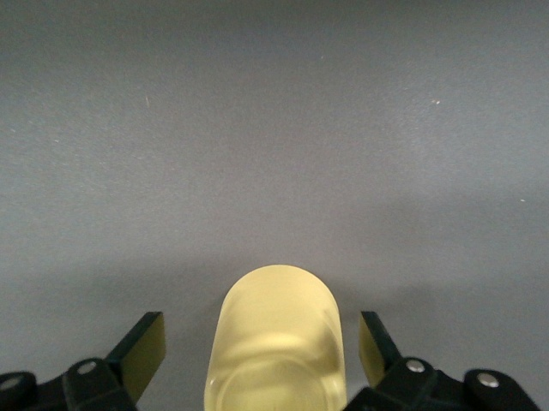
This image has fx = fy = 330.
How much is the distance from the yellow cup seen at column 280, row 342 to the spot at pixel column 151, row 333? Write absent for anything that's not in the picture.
~5.4 cm

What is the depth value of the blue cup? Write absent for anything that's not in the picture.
absent

